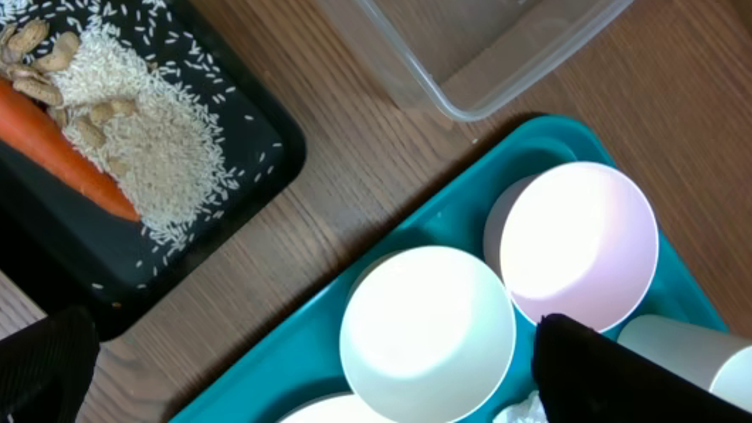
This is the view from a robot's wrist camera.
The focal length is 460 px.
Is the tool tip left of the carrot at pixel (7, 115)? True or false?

false

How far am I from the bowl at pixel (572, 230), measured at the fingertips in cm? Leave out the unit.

32.0

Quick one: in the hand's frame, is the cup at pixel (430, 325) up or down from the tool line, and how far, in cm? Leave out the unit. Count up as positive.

-17.7

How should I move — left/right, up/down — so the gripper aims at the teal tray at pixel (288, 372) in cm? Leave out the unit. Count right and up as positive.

(-2.0, -20.6)

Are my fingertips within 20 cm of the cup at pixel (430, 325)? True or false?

false

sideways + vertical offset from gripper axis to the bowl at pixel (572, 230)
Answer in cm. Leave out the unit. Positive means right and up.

(19.4, -12.4)

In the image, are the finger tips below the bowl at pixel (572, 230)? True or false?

true

